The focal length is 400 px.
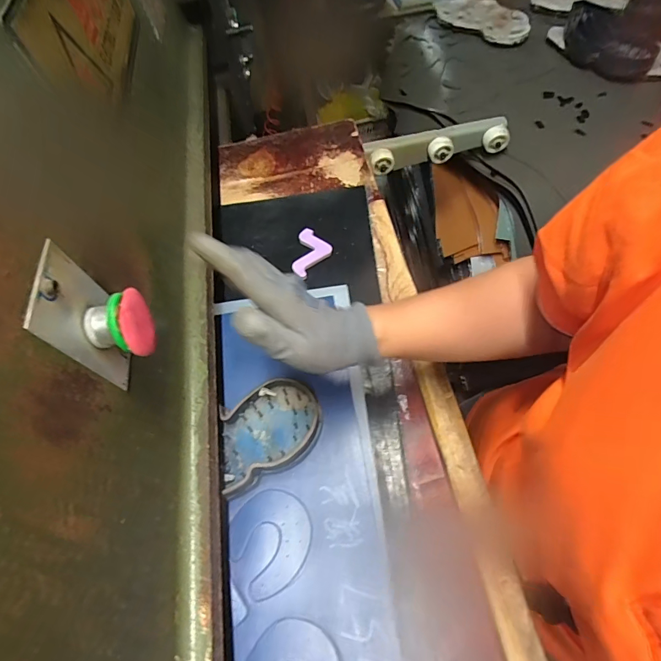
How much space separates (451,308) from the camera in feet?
1.143

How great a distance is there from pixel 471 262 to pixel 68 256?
0.766 meters

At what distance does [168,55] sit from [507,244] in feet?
2.149

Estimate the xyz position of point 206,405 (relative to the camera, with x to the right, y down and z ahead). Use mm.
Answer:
(-116, 70, 371)

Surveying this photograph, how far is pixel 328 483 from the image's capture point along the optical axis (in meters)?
0.392

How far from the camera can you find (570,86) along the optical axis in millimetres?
814

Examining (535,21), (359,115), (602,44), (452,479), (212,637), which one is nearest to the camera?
(212,637)

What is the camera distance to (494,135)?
719 millimetres

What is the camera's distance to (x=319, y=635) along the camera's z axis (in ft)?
1.099

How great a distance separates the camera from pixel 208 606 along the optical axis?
29.5 cm

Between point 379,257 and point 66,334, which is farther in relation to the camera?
point 379,257

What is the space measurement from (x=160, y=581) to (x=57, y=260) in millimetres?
223

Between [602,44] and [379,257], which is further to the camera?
[602,44]

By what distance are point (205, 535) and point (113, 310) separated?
0.194m

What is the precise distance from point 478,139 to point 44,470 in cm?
80.5

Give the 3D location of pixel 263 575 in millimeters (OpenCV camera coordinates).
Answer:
(-61, 223, 360)

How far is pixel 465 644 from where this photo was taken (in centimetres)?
35.1

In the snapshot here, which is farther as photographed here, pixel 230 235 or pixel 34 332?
pixel 230 235

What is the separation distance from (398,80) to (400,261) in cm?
74.0

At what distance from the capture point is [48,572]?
18.4cm

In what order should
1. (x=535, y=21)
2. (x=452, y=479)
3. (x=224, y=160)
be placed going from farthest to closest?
(x=535, y=21)
(x=224, y=160)
(x=452, y=479)

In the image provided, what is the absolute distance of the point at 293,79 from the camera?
1.517 metres

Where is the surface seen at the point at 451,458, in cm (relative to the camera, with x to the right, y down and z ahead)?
(12.5, 13.2, 40.9)
